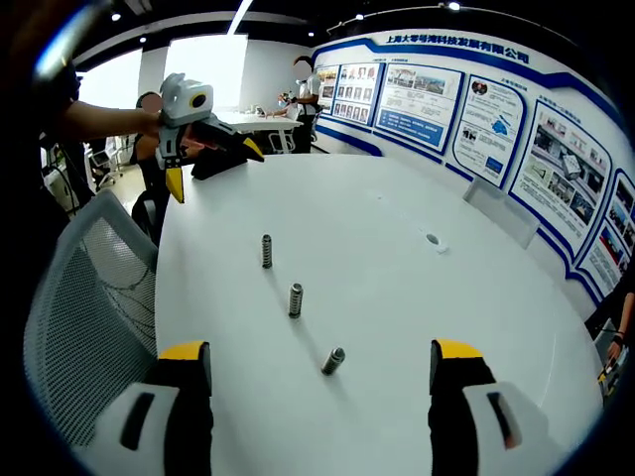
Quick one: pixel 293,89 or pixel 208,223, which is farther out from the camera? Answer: pixel 293,89
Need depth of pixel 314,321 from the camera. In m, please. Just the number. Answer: 0.27
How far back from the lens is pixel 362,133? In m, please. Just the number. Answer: 2.84
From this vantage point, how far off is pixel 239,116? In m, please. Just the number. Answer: 2.42
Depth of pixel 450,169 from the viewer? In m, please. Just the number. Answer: 1.83
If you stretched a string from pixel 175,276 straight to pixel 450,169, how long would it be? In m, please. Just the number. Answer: 2.41
